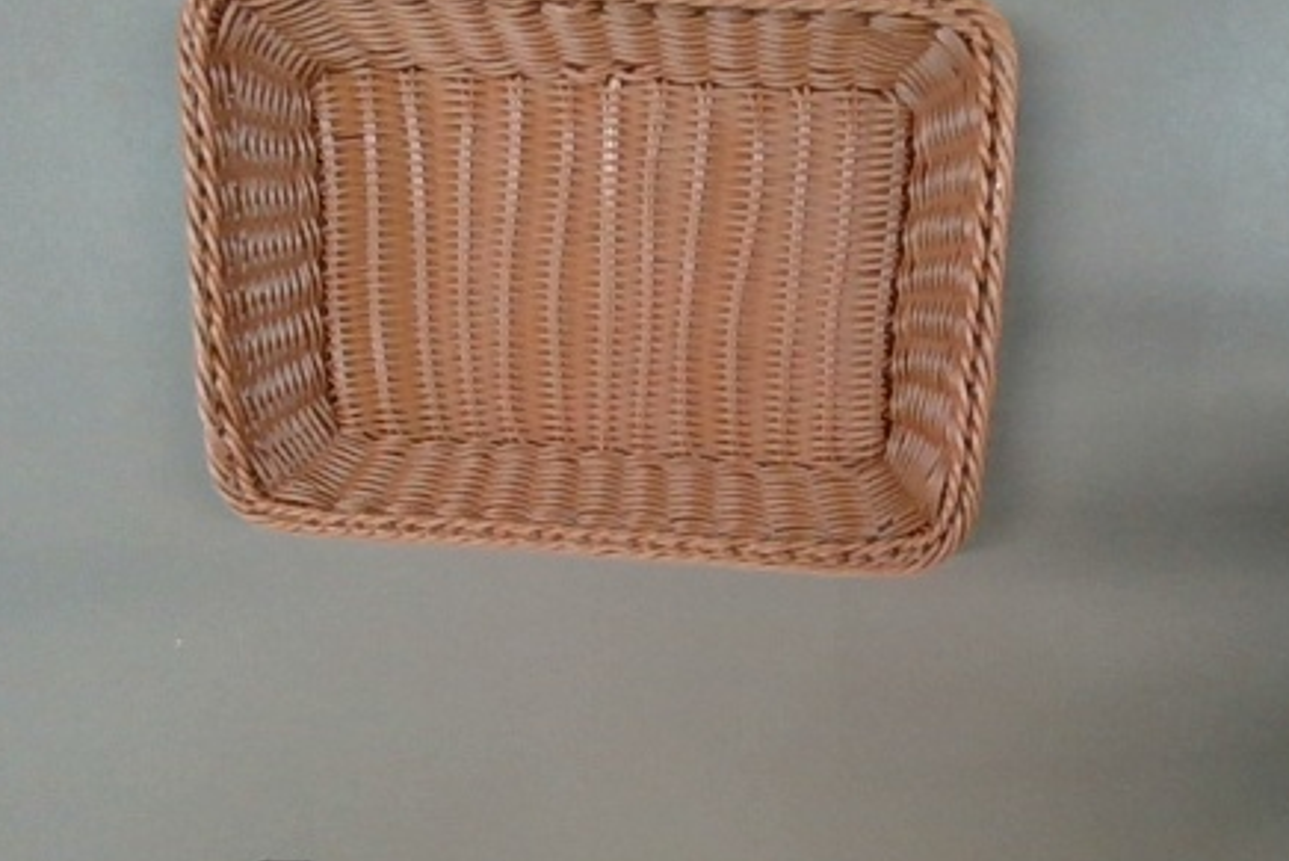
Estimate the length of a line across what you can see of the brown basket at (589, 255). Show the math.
True span: about 34.3 cm
Edge pixels: (194, 240), (1000, 282)
Span in pixels = sqrt((1000 - 194)^2 + (282 - 240)^2) = 807 px
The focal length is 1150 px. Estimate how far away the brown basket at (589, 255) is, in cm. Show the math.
Depth = focal length * true span / span in pixels = 1150 * 34.3 / 807 = 48.9 cm
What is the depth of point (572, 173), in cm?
52.9
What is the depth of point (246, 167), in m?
0.501
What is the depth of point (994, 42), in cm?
45.0
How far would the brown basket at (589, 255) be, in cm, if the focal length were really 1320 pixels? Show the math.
Depth = focal length * true span / span in pixels = 1320 * 34.3 / 807 = 56.1 cm
